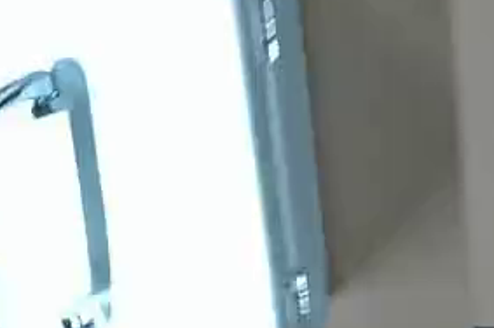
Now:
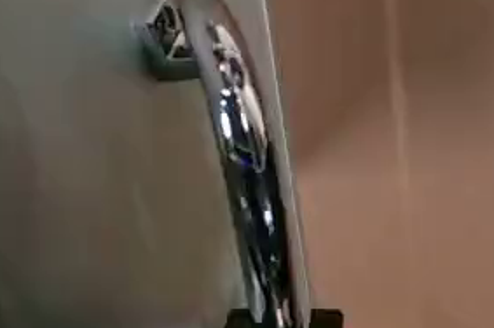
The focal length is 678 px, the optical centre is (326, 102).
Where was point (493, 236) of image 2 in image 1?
out of view
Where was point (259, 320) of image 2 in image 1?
on the gripper
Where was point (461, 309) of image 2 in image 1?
out of view
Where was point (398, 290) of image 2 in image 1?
out of view
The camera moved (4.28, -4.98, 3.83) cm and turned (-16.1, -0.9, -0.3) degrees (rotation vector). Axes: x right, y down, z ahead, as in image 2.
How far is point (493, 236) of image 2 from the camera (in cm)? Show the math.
Same point in image 1: out of view, so can't triangulate
Depth ≈ 41.3 cm
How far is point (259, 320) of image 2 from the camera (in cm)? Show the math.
Same point in image 1: it moves with the camera, so can't triangulate
Depth ≈ 14.1 cm
